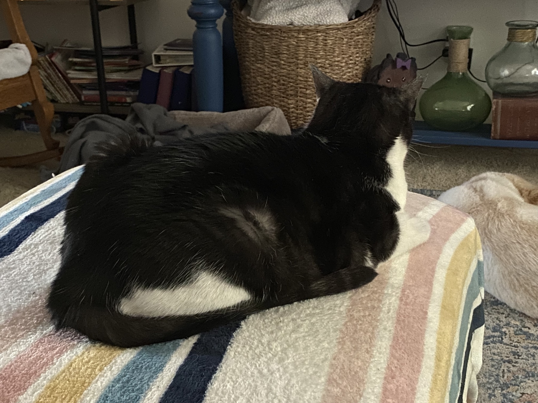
(1) Measured side to side, is the green glass bottle larger than 0.3 ft? (yes/no)
Solution: Yes
(2) How far would I have to move to get from the plush bat toy at pixel x=393, y=71 to the red book at pixel x=165, y=86 in a straight line? (in feet) Leave out the unit.
Solution: 2.6
